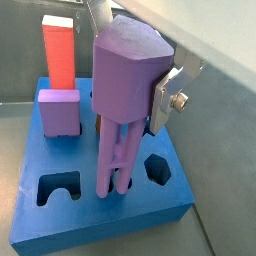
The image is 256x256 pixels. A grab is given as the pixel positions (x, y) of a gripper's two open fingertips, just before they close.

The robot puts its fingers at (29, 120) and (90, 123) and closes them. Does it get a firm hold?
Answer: Yes

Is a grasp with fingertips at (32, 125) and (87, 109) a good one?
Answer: Yes

